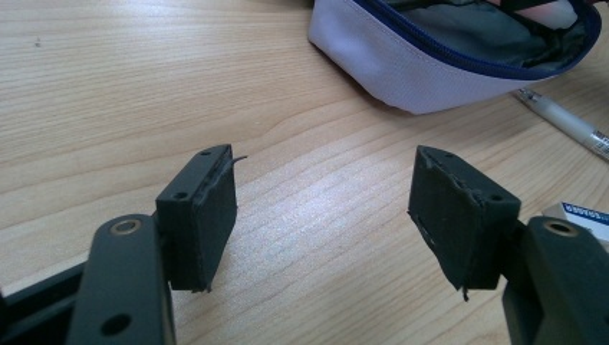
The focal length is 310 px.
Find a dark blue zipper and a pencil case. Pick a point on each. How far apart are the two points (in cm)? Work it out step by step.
Dark blue zipper: at (388, 16), depth ~ 15.6 cm
Pencil case: at (434, 53), depth ~ 14.7 cm
Gap across the image ~ 2.9 cm
Depth gap = 15.6 - 14.7 = 0.9 cm
Straight-line distance = sqrt(gap across the image**2 + depth gap**2) = sqrt(2.9**2 + 0.9**2) = 3.0 cm
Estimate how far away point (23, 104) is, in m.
0.129
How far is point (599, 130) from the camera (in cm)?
22.9
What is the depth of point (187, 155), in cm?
13.5
